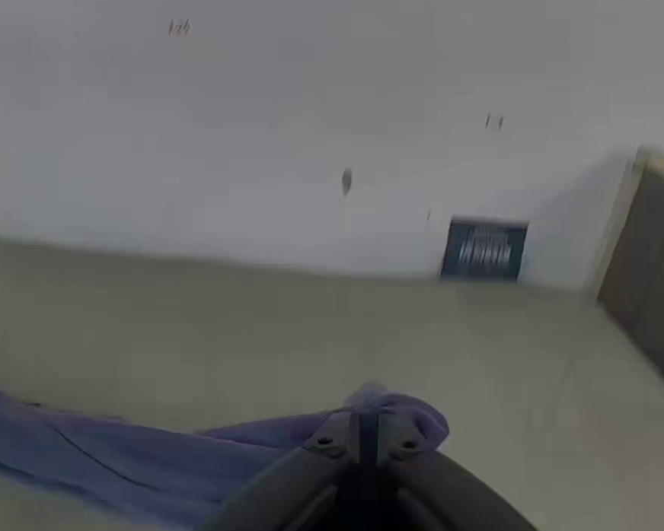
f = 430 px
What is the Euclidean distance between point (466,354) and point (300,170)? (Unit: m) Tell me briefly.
0.447 meters
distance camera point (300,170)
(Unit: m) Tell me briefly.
Roughly 0.801 meters.
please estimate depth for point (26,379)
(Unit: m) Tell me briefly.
About 0.537 meters from the camera.
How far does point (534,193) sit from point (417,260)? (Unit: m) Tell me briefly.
Roughly 0.280 meters.
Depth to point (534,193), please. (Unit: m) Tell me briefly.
Close to 0.802 meters.
